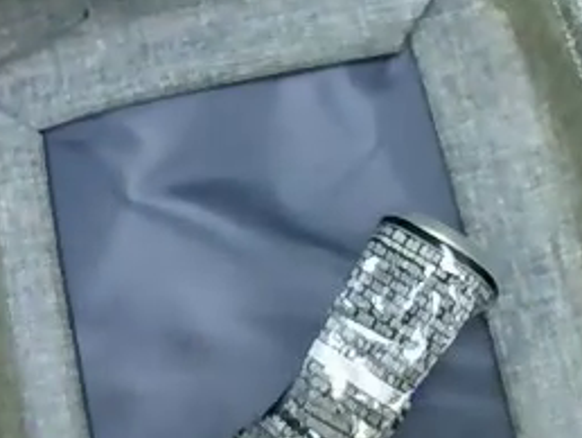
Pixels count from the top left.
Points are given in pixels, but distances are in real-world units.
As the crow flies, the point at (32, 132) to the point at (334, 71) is 125 millimetres.
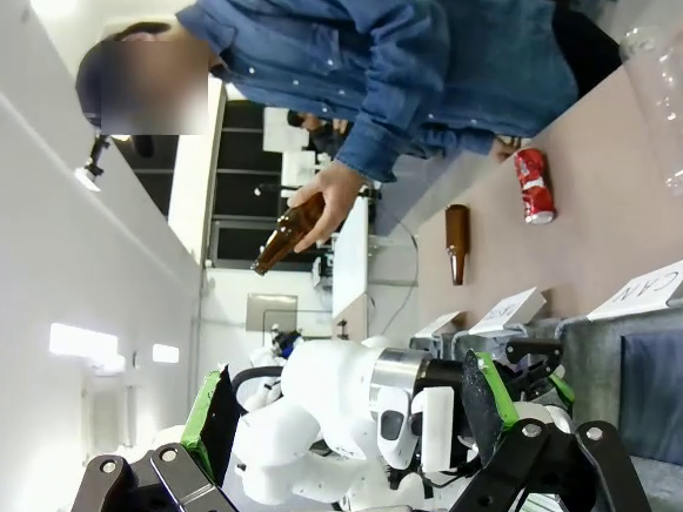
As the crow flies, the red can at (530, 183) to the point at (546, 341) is 372 millimetres.
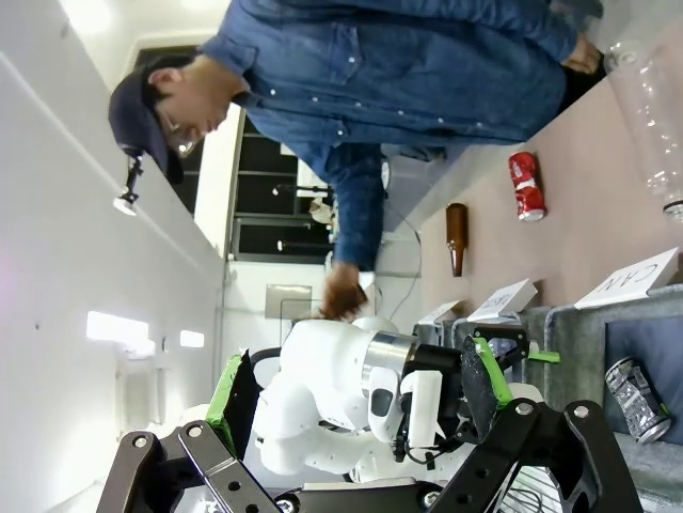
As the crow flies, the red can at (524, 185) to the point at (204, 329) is 4549 millimetres.
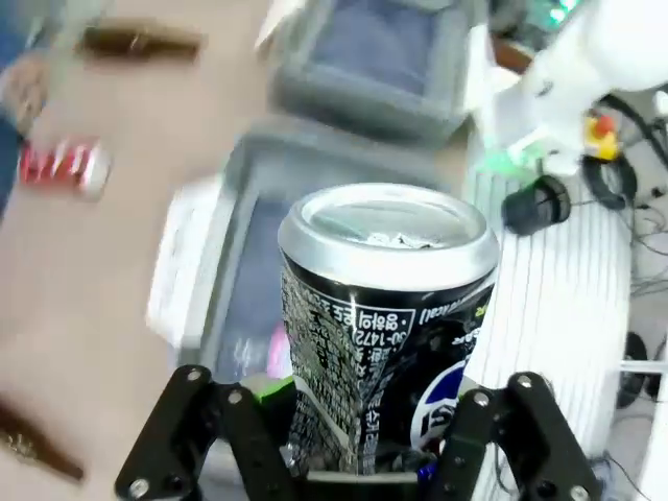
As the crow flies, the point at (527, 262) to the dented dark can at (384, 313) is 612 millimetres.
